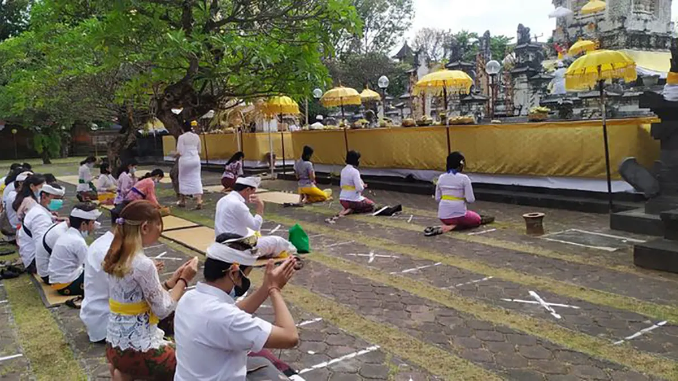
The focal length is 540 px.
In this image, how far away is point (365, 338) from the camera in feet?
14.8

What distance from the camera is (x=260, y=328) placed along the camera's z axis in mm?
2580

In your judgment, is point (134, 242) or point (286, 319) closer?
point (286, 319)

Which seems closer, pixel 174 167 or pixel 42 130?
pixel 174 167

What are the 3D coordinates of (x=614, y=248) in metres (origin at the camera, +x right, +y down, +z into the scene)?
(3.48, 0.73, 6.84)

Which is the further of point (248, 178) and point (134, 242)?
point (248, 178)

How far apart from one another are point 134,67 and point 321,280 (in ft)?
31.5

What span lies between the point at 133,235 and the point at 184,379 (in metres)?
1.10

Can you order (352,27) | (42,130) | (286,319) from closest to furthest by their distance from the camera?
1. (286,319)
2. (352,27)
3. (42,130)

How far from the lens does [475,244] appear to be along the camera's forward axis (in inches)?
293

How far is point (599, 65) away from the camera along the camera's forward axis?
29.6ft

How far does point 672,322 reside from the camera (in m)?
4.48

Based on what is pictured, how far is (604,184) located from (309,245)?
17.6 ft

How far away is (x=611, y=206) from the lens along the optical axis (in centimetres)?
884

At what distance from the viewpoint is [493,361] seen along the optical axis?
397 cm

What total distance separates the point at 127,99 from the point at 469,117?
28.7 ft

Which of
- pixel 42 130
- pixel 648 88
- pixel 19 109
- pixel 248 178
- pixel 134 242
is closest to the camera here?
pixel 134 242

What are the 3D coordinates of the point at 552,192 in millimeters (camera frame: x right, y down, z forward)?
(4022, 43, 10219)

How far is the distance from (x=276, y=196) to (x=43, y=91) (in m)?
7.29

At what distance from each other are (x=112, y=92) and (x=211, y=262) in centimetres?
1375

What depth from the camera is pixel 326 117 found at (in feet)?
104

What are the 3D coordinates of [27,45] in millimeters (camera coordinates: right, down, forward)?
(-10619, -4949, 18469)

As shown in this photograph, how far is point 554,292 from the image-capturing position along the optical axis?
534 centimetres
